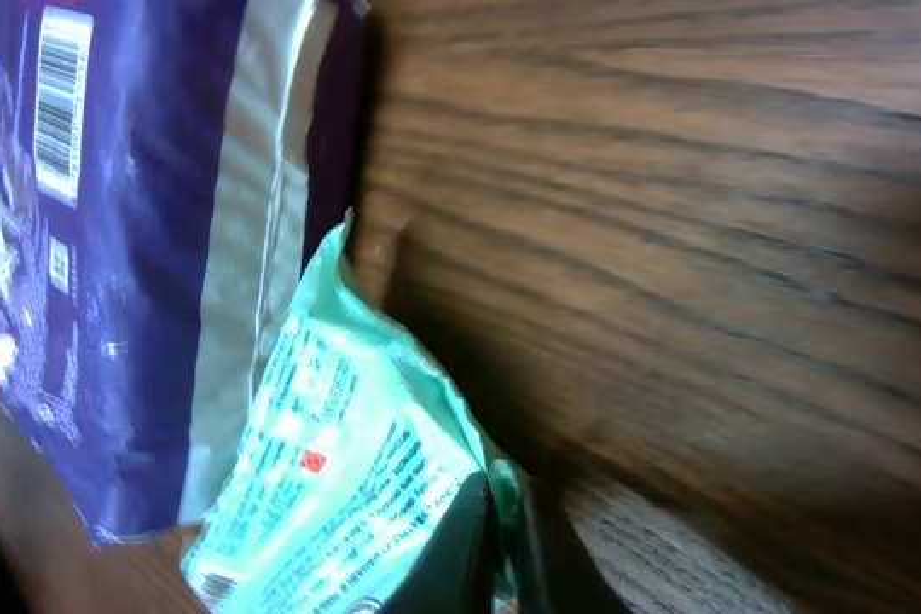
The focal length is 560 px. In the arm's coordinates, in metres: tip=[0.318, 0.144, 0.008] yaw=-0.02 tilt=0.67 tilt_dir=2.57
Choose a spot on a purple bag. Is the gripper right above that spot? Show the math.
Purple bag: at (147, 137)
Where the gripper would land: (561, 469)
Error right in the image ≈ -0.057 m
Error up in the image ≈ 0.064 m
Image right, in the arm's axes = (cos(yaw), sin(yaw)) = (cos(-0.02), sin(-0.02)) = (1.000, -0.020)
Image up, in the arm's axes = (-sin(yaw), cos(yaw)) = (0.020, 1.000)
Move = error right × image right + error up × image up = -0.057 × (1.000, -0.020) + 0.064 × (0.020, 1.000) = (-0.056, 0.065) m
Goal = tip + move = (0.318, 0.144) + (-0.056, 0.065) = (0.262, 0.209) m
Length of the move = √((-0.056)² + 0.065²) = 0.086 m
Lined up (within 0.02 m)? 0.086 ≥ 0.02, so no
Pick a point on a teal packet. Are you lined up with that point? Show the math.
Teal packet: at (364, 449)
Where the gripper would land: (561, 469)
Error right in the image ≈ -0.029 m
Error up in the image ≈ 0.005 m
Image right, in the arm's axes = (cos(yaw), sin(yaw)) = (cos(-0.02), sin(-0.02)) = (1.000, -0.020)
Image up, in the arm's axes = (-sin(yaw), cos(yaw)) = (0.020, 1.000)
Move = error right × image right + error up × image up = -0.029 × (1.000, -0.020) + 0.005 × (0.020, 1.000) = (-0.029, 0.006) m
Goal = tip + move = (0.318, 0.144) + (-0.029, 0.006) = (0.289, 0.150) m
Length of the move = √((-0.029)² + 0.006²) = 0.030 m
Lined up (within 0.02 m)? 0.030 ≥ 0.02, so no
